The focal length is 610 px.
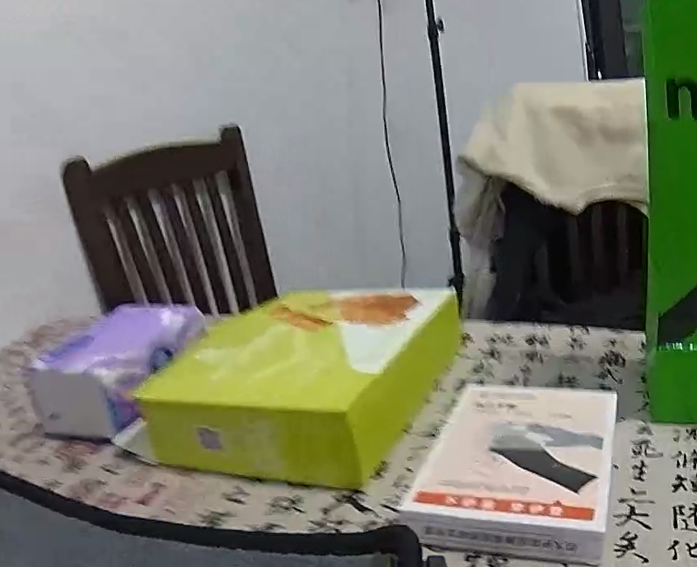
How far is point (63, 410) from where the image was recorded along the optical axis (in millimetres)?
433

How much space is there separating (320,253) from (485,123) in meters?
0.516

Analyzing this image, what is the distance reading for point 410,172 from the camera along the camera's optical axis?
1666mm

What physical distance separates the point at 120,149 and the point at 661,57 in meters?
0.895

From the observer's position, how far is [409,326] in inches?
15.87

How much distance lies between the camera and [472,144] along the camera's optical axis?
1.165m

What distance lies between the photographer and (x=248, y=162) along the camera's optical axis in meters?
1.201

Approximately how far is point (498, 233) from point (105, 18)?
2.798 ft

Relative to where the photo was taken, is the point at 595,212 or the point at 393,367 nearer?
the point at 393,367

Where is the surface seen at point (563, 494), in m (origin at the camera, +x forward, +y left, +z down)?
(0.252, -0.097, 0.093)

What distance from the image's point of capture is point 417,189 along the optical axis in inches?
65.90

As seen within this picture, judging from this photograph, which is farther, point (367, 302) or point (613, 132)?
point (613, 132)

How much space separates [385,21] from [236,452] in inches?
58.97

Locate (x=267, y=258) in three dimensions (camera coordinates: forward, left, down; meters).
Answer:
(1.235, 0.163, -0.053)

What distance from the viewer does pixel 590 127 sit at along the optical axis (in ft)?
3.564

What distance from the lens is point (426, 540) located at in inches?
10.32

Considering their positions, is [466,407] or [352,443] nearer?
[352,443]

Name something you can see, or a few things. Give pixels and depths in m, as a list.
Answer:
- white booklet box (517, 470): 0.277 m
